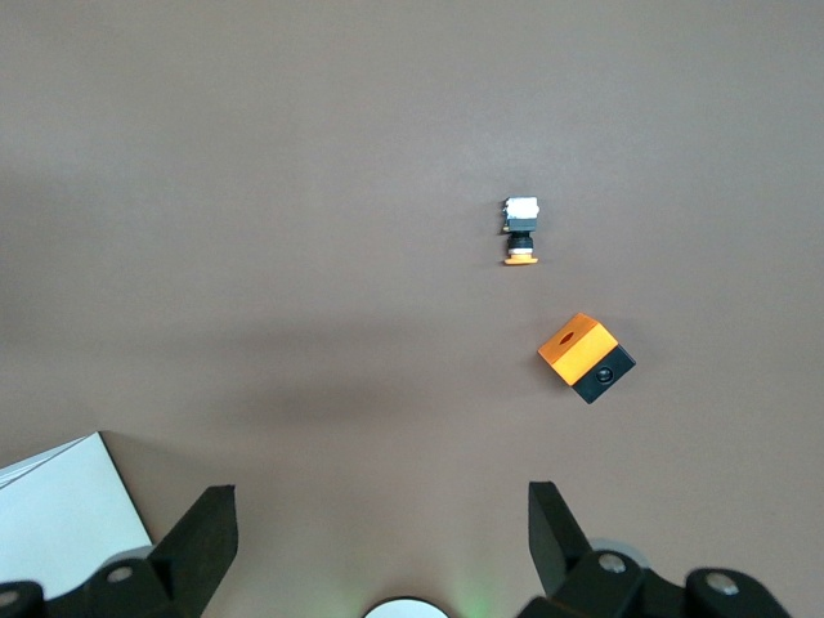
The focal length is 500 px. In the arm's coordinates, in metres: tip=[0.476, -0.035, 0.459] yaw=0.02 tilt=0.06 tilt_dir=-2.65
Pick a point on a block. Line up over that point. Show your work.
Block: at (585, 354)
Going straight down, the gripper lands at: (421, 305)
Offset right in the picture: about 0.184 m
Offset up in the picture: about -0.047 m
Picture right, in the arm's axes = (cos(yaw), sin(yaw)) = (cos(0.02), sin(0.02)) = (1.000, 0.020)
Picture up, in the arm's axes = (-sin(yaw), cos(yaw)) = (-0.020, 1.000)
Move = offset right * picture right + offset up * picture up = 0.184 * (1.000, 0.020) + (-0.047) * (-0.020, 1.000) = (0.185, -0.043) m
New position = tip + move = (0.476, -0.035) + (0.185, -0.043) = (0.661, -0.078) m
Distance to move = sqrt(0.185^2 + (-0.043)^2) = 0.190 m
Lined up to begin with (within 0.02 m)? 0.190 >= 0.02, so no
